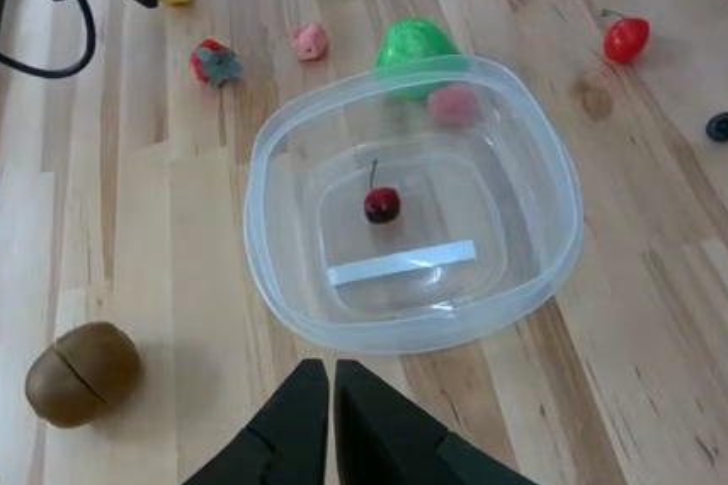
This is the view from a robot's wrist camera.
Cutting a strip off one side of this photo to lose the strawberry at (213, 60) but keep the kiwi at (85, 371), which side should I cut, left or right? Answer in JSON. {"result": "right"}
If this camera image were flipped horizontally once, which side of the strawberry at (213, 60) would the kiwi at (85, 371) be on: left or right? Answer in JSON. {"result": "right"}
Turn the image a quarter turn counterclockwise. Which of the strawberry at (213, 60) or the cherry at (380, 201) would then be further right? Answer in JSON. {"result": "the cherry"}
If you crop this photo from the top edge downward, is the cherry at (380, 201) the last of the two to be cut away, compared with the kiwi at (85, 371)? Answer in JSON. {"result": "no"}
